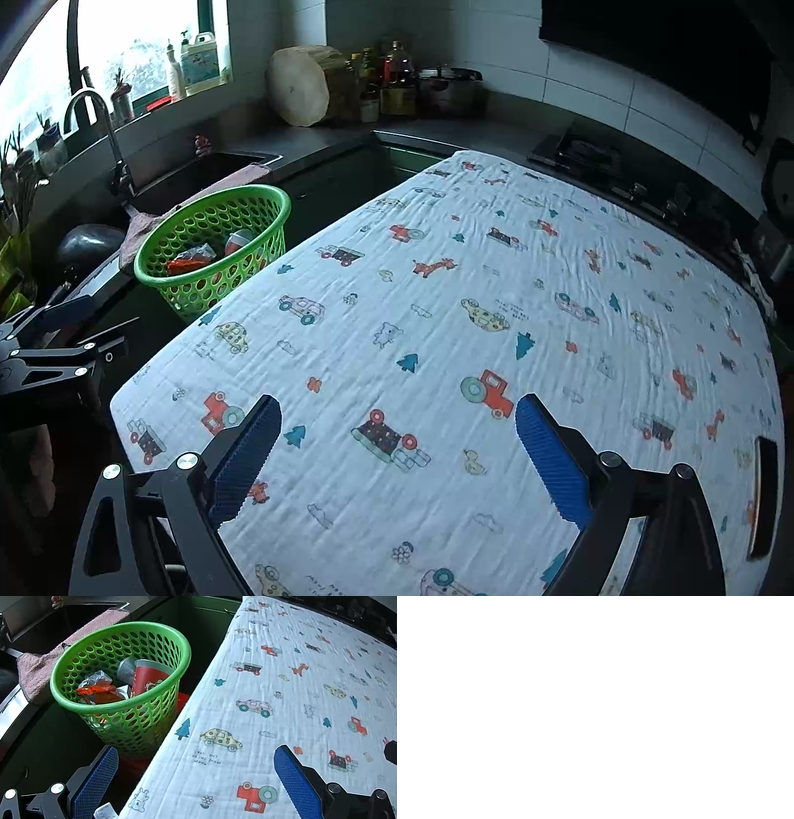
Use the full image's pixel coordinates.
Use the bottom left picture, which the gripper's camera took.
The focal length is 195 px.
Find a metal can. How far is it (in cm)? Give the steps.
Pixel: (126, 670)
Edges: (123, 683), (130, 656)
Size in pixels = sqrt((130 - 123)^2 + (683 - 656)^2) = 28 px
True size: about 6.2 cm
Depth = focal length * true size / size in pixels = 195 * 6.2 / 28 = 43.2 cm
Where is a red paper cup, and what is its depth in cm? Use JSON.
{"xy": [148, 681], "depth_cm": 33.9}
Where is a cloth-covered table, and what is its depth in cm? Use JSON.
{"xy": [305, 693], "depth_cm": 28.8}
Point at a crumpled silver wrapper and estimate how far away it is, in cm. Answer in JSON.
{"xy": [96, 679], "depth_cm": 36.3}
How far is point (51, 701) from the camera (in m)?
0.331
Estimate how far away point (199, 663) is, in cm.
103.0
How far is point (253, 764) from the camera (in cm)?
20.7
